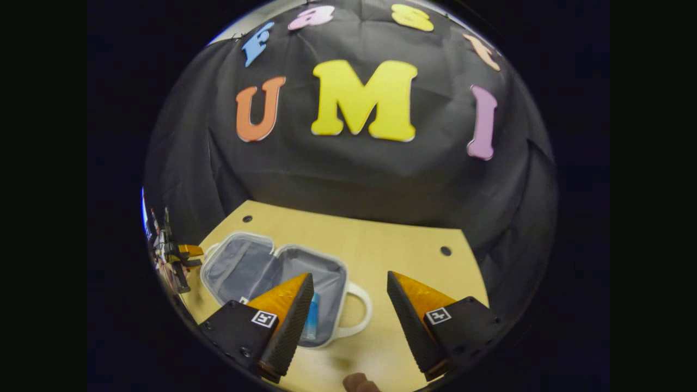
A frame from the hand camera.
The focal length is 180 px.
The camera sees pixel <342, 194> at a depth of 0.669 m.
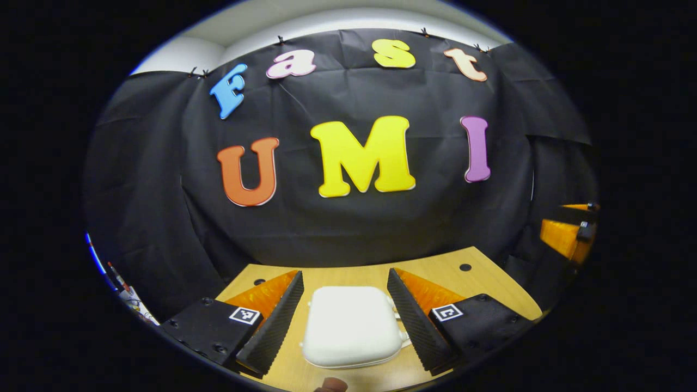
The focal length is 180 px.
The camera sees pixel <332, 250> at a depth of 0.661 m.
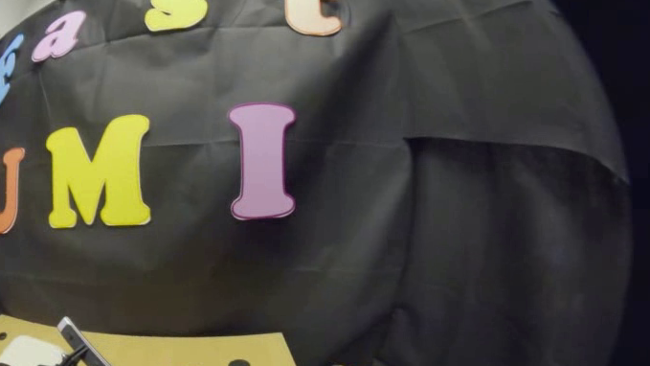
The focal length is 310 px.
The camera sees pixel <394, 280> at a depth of 0.915 m.
